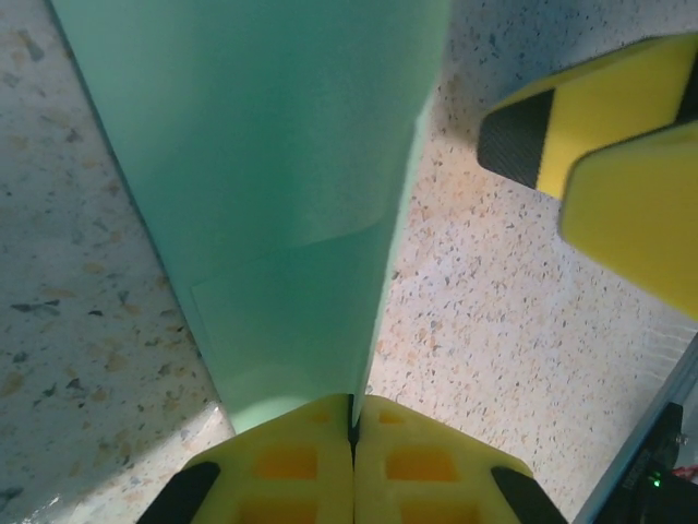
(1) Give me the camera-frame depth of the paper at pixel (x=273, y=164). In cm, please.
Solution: Around 9.9cm.
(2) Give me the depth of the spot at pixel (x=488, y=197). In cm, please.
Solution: Around 15.6cm.
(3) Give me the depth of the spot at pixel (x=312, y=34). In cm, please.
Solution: Around 9.9cm.
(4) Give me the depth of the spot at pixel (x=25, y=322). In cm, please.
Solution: Around 7.4cm.
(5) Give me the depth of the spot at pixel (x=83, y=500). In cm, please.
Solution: Around 8.5cm.
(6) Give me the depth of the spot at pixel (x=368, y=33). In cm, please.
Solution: Around 10.9cm.
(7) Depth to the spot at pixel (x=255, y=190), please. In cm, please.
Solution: I'd say 9.7cm.
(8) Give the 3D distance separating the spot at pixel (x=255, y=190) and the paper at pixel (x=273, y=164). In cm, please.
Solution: The distance is about 0.7cm.
